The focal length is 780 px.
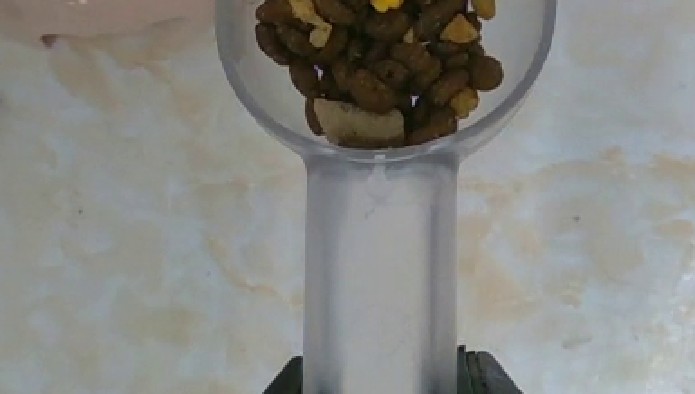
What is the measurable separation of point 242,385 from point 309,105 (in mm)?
170

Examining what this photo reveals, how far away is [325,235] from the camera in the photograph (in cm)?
12.3

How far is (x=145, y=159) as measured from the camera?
0.936 feet

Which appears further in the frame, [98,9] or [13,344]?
[13,344]

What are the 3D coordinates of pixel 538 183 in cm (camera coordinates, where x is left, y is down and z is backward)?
(-6.8, -0.5, -27.6)

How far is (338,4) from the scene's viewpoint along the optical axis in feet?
0.473

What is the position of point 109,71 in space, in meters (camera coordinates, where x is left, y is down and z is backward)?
(0.084, -0.044, -0.285)

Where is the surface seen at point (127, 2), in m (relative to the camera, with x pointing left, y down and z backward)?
(0.067, -0.059, -0.249)

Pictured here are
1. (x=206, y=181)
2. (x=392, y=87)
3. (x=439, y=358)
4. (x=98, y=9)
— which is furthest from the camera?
(x=206, y=181)

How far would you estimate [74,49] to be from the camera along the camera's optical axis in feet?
0.937

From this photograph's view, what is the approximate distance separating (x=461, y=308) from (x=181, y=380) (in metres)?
0.107

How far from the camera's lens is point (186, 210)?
285 mm

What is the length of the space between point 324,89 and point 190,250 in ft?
0.511

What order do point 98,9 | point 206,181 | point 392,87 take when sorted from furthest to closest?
point 206,181 → point 98,9 → point 392,87

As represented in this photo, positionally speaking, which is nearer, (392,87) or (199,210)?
(392,87)

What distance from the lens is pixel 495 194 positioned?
0.910ft

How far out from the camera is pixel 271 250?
11.16 inches

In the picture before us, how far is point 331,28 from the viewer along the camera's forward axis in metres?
0.144

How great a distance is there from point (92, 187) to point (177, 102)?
4.4 cm

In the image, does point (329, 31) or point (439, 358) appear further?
point (329, 31)

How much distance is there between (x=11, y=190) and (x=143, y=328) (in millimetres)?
68

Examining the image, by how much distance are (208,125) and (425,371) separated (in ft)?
0.606

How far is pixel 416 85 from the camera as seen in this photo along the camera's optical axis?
0.140 m
